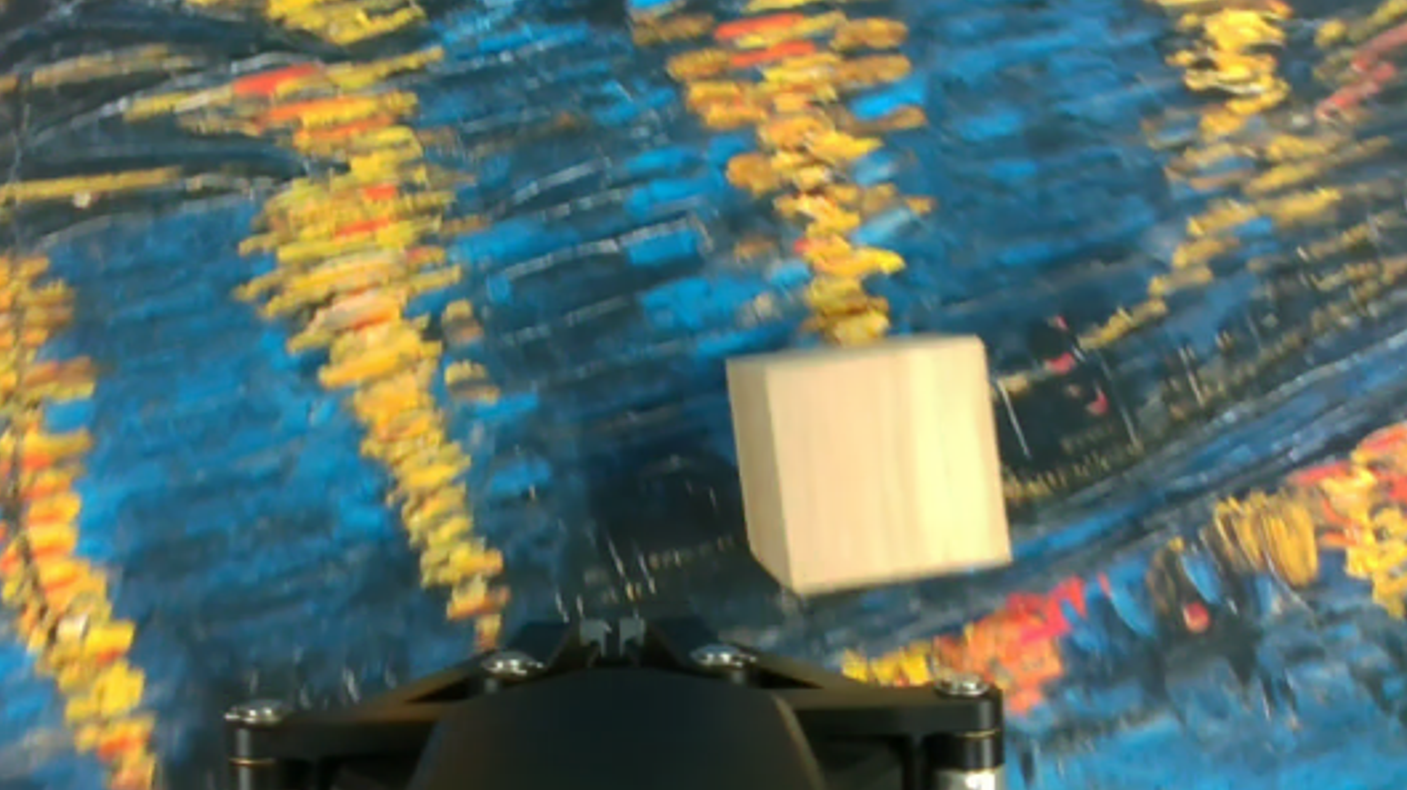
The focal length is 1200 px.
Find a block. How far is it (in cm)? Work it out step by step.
Pixel: (868, 458)
Endpoints: (855, 349), (884, 581)
Size in the image = sqrt((884 - 855)^2 + (581 - 349)^2) = 234 px
Real size: about 6.2 cm
Distance = focal length * real size / size in the image = 1200 * 6.2 / 234 = 31.8 cm
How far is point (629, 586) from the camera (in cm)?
37.0
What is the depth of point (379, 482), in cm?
36.3
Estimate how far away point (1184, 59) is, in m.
0.382
